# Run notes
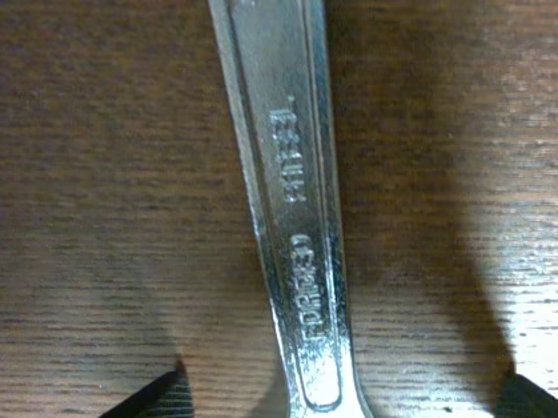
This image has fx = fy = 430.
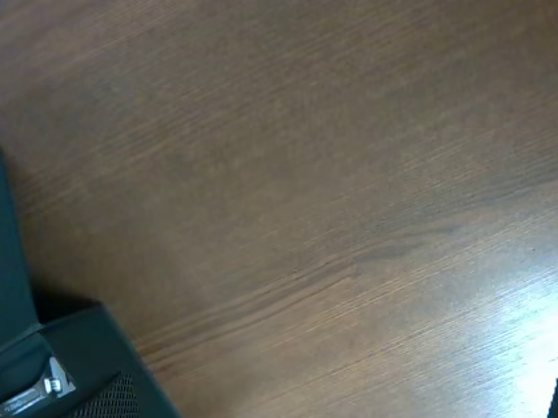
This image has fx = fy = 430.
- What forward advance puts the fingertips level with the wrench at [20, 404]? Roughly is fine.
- 0.22 metres
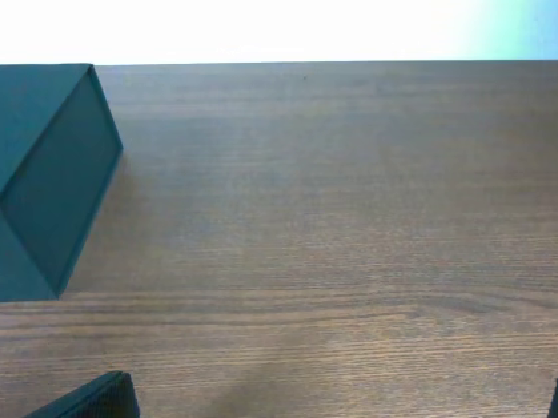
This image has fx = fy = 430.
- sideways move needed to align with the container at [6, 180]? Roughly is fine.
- 0.19 metres left
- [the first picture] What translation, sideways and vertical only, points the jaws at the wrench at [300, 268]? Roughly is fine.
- 0.01 metres left, then 0.03 metres up
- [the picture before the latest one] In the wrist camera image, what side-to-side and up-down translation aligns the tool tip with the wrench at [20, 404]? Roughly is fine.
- 0.30 metres left, then 0.23 metres down
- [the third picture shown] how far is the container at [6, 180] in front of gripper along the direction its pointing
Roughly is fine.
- 0.16 metres
